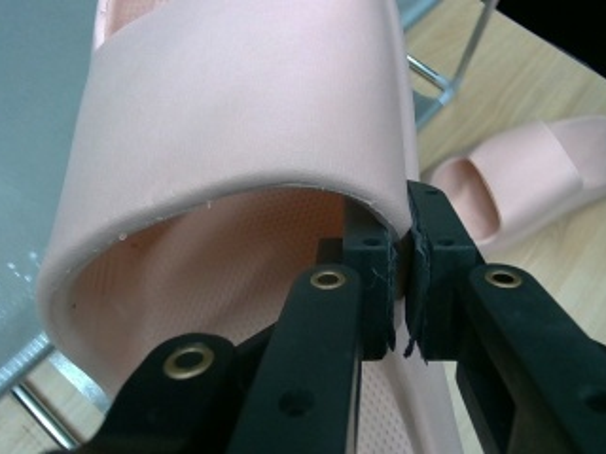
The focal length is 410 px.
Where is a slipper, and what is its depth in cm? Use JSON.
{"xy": [546, 167], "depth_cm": 34.7}
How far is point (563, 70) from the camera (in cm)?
50.0
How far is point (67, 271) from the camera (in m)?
0.09
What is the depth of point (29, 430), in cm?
30.4
